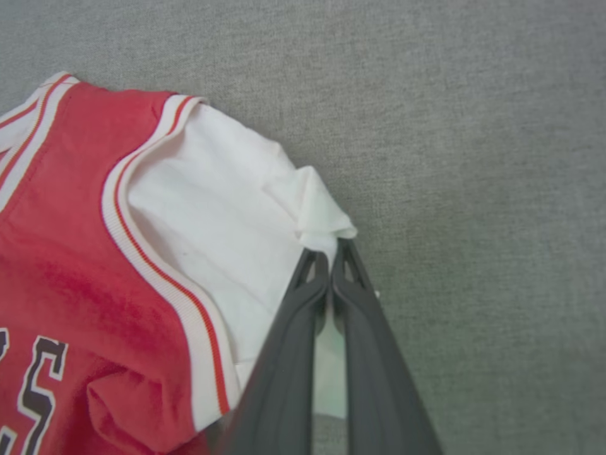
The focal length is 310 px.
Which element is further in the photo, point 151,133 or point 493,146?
point 151,133

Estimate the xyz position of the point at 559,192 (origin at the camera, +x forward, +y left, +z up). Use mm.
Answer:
(114, -103, 14)

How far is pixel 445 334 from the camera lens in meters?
0.119

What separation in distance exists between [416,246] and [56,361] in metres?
0.172

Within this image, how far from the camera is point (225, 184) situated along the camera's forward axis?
141mm

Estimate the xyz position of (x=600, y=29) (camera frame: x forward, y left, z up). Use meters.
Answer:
(0.118, -0.131, 0.088)

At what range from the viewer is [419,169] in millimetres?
127

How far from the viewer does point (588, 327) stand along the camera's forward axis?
107 mm

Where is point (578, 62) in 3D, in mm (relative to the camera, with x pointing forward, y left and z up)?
(118, -119, 72)

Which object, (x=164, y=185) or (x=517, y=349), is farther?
(x=164, y=185)

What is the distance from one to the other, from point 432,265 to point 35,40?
0.894 feet

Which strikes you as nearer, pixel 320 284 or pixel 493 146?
pixel 320 284

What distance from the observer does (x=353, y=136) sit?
0.135 m

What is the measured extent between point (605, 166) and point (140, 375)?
0.681 ft

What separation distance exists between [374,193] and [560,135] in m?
0.081

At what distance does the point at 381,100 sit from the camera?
13.4cm

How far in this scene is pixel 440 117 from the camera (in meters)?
0.128

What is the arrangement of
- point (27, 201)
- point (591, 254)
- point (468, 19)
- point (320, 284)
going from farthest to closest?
point (27, 201)
point (468, 19)
point (591, 254)
point (320, 284)

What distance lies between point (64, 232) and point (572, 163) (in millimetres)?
231

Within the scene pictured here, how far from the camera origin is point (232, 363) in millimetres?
125

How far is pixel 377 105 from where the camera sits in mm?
135

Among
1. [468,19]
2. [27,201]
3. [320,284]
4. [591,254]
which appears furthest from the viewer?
[27,201]

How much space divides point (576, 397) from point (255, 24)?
0.218m
